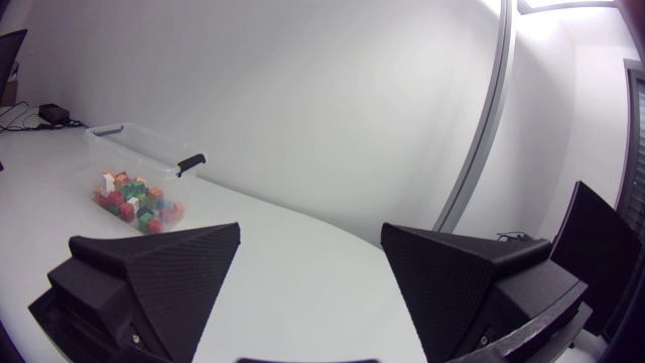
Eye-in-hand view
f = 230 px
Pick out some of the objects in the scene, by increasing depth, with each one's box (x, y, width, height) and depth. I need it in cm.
1. clear plastic box: [84, 123, 122, 111], 33.3 cm
2. colored wooden block: [114, 173, 14, 17], 34.4 cm
3. colored wooden block: [118, 203, 17, 20], 36.9 cm
4. colored wooden block: [138, 213, 14, 20], 37.2 cm
5. colored wooden block: [147, 219, 15, 15], 37.9 cm
6. colored wooden block: [159, 207, 14, 16], 38.9 cm
7. colored wooden block: [172, 202, 12, 19], 45.0 cm

